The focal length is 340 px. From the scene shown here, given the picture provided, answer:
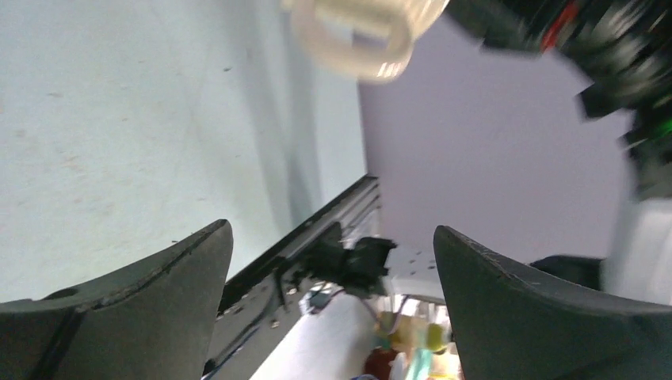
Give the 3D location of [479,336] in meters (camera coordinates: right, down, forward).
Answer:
(0.041, 0.042, 0.098)

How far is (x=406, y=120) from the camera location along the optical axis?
29.33 inches

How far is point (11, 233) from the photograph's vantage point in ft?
0.798

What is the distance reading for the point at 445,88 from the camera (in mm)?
682

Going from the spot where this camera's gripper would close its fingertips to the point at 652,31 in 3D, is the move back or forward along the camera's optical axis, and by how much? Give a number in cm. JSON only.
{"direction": "forward", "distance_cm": 3.2}

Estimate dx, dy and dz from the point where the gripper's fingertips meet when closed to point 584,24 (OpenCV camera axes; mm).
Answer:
(125, -101, 19)

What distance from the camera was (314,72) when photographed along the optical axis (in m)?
0.573

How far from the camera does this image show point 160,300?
0.090 meters

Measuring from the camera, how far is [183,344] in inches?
4.02

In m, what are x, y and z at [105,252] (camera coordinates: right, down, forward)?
(-0.207, 0.054, 0.299)

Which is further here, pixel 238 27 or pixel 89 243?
pixel 238 27

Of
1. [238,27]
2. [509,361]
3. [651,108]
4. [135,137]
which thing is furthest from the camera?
[238,27]

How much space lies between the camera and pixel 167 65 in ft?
1.116

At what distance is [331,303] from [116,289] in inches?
24.51

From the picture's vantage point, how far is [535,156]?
2.147 ft

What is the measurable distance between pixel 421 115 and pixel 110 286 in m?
0.711

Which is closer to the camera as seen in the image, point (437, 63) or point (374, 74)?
point (374, 74)

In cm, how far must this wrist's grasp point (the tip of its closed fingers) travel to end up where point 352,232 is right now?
59.1

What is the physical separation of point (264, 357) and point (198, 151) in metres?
0.312

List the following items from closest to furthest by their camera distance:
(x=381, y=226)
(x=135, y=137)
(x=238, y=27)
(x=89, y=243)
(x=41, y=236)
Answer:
(x=41, y=236) → (x=89, y=243) → (x=135, y=137) → (x=238, y=27) → (x=381, y=226)

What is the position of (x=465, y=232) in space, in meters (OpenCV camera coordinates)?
(0.294, 0.094, 0.782)

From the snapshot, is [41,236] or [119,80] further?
[119,80]

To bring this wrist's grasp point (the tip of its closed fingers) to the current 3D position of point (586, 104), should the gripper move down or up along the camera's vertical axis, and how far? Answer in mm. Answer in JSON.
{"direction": "up", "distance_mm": 81}

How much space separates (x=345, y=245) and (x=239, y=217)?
1.028 ft

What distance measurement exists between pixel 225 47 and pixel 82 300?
395 mm

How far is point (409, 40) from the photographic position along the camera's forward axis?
0.172 meters

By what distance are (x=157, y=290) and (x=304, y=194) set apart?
48.2 cm
